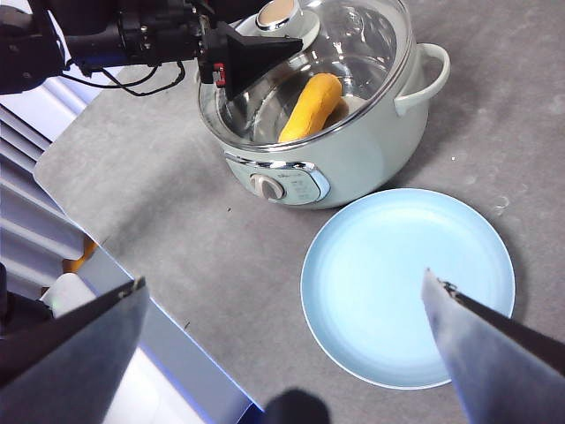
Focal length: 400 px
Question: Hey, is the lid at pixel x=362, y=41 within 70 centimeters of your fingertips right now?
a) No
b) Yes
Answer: b

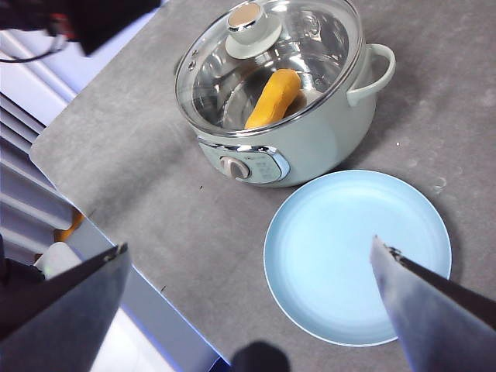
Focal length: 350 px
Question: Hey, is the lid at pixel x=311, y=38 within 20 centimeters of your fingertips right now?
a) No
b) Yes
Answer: a

